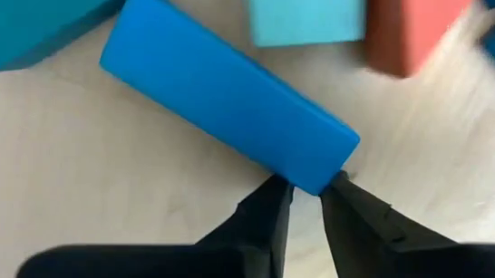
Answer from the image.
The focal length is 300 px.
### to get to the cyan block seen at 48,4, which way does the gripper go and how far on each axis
69 mm to the left, 60 mm up and 15 mm back

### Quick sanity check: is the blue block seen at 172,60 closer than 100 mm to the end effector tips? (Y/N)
Y

